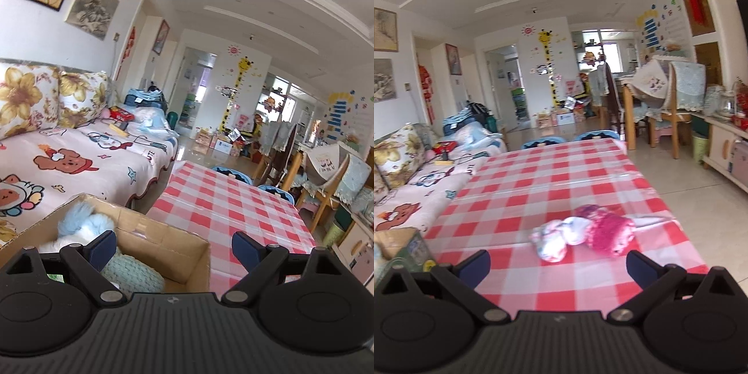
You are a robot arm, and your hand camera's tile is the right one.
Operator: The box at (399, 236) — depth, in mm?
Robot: 300 millimeters
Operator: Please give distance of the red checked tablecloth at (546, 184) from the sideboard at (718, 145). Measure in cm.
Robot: 133.8 centimeters
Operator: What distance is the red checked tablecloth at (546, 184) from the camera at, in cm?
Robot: 59.6 centimeters
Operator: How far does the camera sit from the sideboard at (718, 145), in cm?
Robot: 120.7 centimeters
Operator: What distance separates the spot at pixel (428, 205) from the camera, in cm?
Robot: 79.9 centimeters
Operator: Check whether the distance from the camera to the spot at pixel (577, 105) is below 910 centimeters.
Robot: yes
